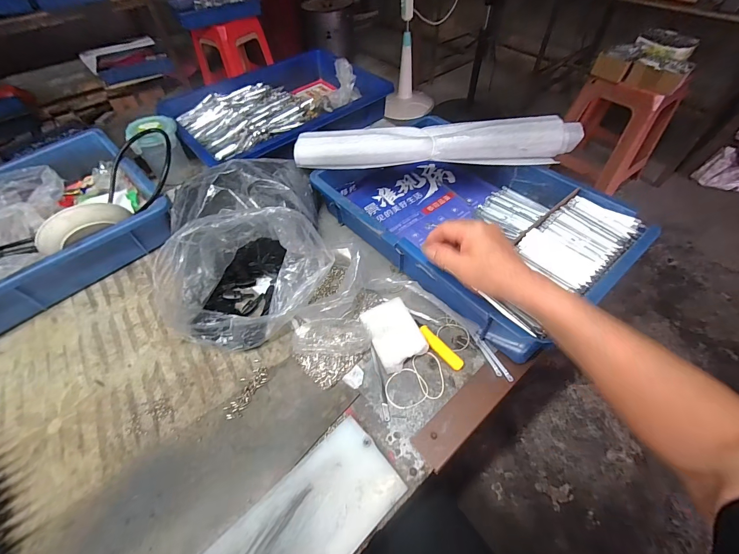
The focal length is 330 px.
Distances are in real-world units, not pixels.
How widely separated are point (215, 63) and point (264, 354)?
2211 millimetres

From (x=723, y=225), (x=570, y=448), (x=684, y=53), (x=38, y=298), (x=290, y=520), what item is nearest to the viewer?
(x=290, y=520)

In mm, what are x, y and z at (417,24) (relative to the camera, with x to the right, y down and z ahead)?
(244, -1272, 1655)

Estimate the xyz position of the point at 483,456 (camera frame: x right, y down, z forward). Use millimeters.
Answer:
(304, 479, 879)

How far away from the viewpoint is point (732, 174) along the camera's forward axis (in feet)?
4.627

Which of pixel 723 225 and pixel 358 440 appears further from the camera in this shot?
pixel 723 225

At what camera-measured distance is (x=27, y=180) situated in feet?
1.666

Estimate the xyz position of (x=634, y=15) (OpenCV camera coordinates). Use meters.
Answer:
(1.250, -1.234, 1.549)

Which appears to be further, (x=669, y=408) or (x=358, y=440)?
(x=358, y=440)

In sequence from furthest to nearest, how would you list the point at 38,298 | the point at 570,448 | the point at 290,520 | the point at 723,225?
1. the point at 723,225
2. the point at 570,448
3. the point at 38,298
4. the point at 290,520

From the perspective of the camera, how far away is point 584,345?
0.924 feet

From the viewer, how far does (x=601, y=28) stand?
1.707 meters

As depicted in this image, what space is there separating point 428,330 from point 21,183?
65.2cm

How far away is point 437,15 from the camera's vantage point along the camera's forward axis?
1.745 m

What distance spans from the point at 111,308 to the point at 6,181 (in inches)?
9.96

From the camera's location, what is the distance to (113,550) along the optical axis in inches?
12.07

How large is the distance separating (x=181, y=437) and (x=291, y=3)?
91.34 inches

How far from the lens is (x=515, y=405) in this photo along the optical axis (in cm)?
96.1

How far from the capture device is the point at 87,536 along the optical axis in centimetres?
31.5

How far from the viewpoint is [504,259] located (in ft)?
0.996

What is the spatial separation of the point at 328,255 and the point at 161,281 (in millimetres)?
187

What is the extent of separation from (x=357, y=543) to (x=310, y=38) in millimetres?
2403

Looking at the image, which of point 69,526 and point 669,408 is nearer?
point 669,408
